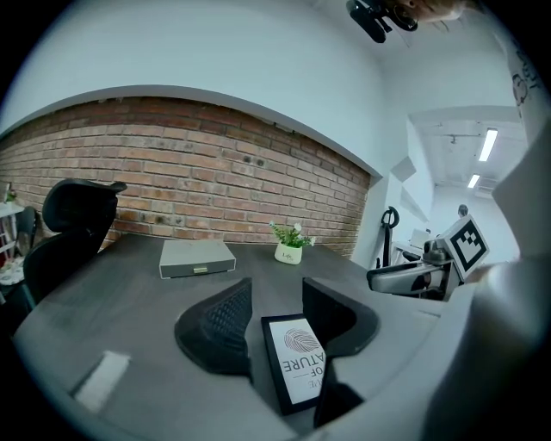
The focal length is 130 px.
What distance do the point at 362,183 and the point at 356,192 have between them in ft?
0.40

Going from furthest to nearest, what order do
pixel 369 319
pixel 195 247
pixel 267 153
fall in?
pixel 267 153, pixel 195 247, pixel 369 319

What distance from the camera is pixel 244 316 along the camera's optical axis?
0.271ft

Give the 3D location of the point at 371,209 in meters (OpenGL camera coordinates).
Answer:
(0.857, 0.069, -1.032)

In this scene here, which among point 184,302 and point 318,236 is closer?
point 184,302

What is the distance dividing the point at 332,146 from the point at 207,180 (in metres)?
0.73

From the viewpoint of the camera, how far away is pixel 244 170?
610 mm

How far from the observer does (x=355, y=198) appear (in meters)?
1.01

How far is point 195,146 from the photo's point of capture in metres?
0.49

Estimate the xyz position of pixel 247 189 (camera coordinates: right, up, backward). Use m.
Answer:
(-0.148, 0.138, -0.638)

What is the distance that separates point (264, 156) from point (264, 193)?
7.64 inches

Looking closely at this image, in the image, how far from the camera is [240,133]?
562mm

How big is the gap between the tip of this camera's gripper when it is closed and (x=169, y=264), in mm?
362

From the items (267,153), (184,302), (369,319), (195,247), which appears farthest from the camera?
(267,153)

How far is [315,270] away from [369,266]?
0.84 meters

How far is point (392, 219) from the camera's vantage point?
0.87m

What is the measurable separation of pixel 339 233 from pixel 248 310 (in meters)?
1.06

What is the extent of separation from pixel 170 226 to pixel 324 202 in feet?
2.99

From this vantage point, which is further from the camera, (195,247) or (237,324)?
(195,247)

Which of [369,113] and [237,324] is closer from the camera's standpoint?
[237,324]

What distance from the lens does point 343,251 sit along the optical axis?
3.558ft

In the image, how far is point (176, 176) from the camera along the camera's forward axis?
0.49 m

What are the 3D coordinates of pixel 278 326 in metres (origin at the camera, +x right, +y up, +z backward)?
(0.003, -0.236, -0.232)

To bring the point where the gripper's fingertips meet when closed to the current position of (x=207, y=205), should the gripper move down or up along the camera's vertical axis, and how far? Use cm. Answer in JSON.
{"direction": "up", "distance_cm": 11.0}

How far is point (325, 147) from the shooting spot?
0.78 metres

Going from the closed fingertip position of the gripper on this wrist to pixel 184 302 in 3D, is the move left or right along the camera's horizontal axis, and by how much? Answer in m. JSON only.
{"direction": "left", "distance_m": 0.226}

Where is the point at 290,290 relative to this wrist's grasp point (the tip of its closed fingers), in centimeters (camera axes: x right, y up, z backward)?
(3.4, -17.6, -26.5)
